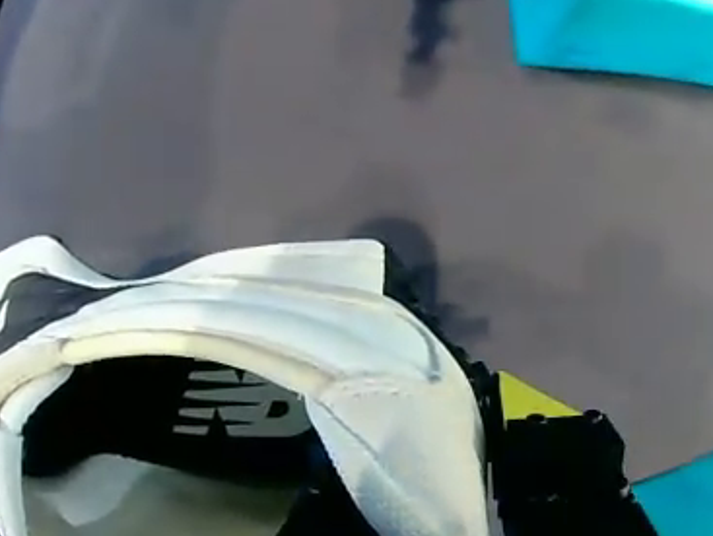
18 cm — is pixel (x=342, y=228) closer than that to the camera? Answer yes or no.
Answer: no
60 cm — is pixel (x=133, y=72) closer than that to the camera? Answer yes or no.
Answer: yes
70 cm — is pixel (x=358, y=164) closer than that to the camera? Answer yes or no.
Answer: yes
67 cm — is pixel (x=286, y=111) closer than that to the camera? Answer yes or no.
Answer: yes
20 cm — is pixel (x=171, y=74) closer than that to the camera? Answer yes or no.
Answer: no
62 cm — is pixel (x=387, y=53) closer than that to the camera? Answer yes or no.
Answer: yes
